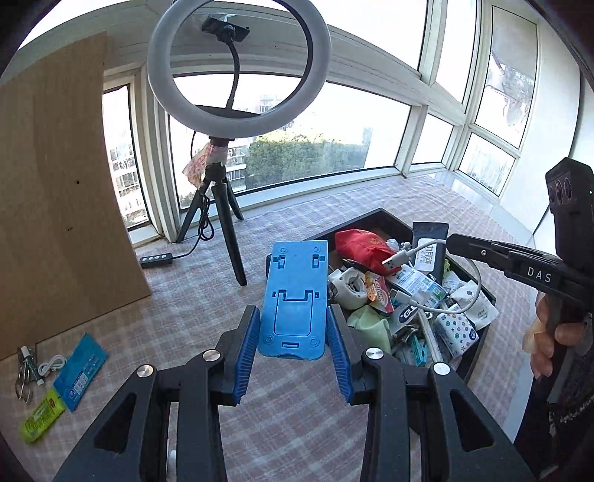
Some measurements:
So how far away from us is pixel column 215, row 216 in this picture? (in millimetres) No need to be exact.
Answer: 453 mm
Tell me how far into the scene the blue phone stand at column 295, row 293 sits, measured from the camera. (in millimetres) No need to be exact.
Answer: 123 mm
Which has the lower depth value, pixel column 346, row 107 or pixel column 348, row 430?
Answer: pixel column 348, row 430
